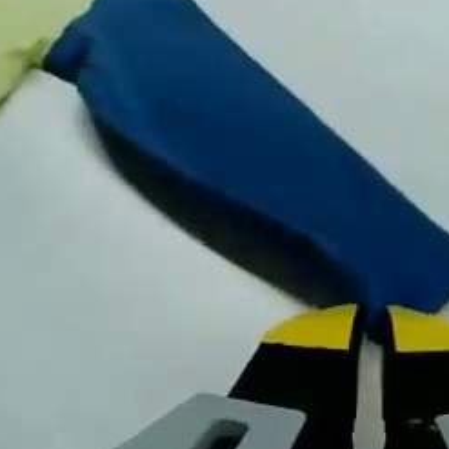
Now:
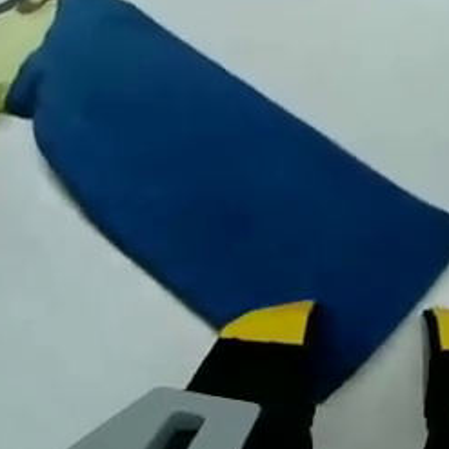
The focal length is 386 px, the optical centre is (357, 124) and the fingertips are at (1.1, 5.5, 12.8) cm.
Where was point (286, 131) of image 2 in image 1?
[324, 144]
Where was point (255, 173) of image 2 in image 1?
[296, 179]
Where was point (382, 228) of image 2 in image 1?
[407, 248]
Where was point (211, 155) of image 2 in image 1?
[256, 156]
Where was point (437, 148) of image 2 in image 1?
out of view
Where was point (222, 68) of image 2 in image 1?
[267, 73]
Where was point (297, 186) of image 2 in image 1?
[334, 197]
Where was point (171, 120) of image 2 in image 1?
[220, 116]
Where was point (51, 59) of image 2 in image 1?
[99, 27]
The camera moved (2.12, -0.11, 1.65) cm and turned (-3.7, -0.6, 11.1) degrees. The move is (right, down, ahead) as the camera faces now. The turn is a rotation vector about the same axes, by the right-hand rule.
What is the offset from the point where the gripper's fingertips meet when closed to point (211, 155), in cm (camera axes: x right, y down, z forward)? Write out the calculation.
In image 1: (256, 156)
Lens distortion: too large to triangulate
Depth: about 15.7 cm
Right of the camera: about -6.3 cm
Down from the camera: about 1.3 cm
From the fingertips = (right, down, depth) - fingertips = (-6.3, 1.3, 15.7) - (1.1, 5.5, 12.8) = (-7.4, -4.2, 2.9) cm
Between the fingers? no
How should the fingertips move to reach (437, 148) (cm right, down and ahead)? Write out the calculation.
In image 1: out of view, so can't triangulate
Depth: about 16.5 cm
Right of the camera = (x - centre x) * depth / focal length = (437 - 357) * 16.5 / 386 = 3.4 cm
Down from the camera = (y - centre y) * depth / focal length = (148 - 124) * 16.5 / 386 = 1.0 cm
From the fingertips = (right, down, depth) - fingertips = (3.4, 1.0, 16.5) - (1.1, 5.5, 12.8) = (2.3, -4.5, 3.7) cm
Between the fingers? no
